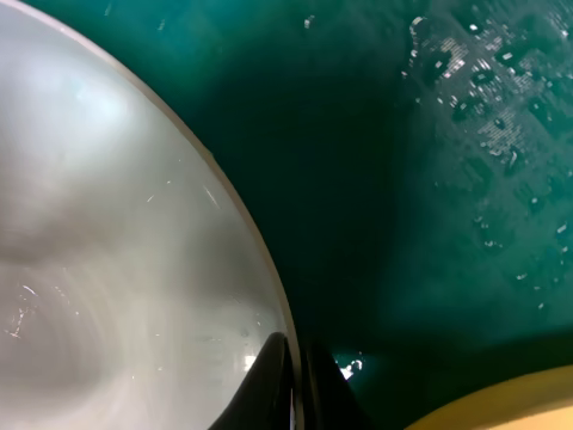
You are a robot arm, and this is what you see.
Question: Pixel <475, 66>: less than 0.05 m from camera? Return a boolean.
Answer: False

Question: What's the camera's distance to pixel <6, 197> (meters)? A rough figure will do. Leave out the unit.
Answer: 0.11

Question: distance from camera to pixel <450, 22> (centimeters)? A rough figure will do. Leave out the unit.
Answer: 8

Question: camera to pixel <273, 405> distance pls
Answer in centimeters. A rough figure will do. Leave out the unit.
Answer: 6

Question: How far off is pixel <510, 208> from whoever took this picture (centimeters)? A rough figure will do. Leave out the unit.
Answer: 8

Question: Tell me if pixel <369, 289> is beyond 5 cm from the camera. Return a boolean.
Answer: True

